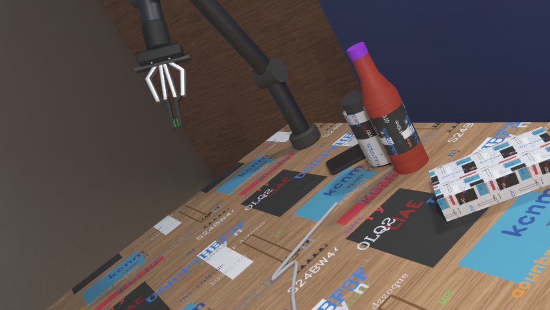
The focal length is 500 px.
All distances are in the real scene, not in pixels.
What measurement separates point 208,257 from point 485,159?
538mm

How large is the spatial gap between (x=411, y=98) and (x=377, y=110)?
67.4 centimetres

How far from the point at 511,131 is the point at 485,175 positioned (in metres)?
0.182

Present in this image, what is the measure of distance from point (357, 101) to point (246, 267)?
0.344m

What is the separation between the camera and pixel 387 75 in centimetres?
145.6

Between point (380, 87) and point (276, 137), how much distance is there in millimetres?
630

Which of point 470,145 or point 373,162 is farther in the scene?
point 373,162

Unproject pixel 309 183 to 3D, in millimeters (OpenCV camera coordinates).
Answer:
(70, 57, 1025)

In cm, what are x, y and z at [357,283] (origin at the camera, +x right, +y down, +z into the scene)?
(11.0, 17.2, 66.7)

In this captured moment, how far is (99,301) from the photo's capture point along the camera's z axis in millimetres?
1050

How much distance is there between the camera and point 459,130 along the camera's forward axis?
0.891 meters

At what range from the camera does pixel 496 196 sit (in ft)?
2.149

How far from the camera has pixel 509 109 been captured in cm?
118.9

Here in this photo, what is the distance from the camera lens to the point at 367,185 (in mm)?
887

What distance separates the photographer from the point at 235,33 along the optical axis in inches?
42.86

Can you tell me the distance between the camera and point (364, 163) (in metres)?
0.973

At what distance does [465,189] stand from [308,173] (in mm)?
448

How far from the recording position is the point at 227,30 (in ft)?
3.545

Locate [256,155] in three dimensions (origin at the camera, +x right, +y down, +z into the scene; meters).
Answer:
(-0.051, 0.000, 1.361)
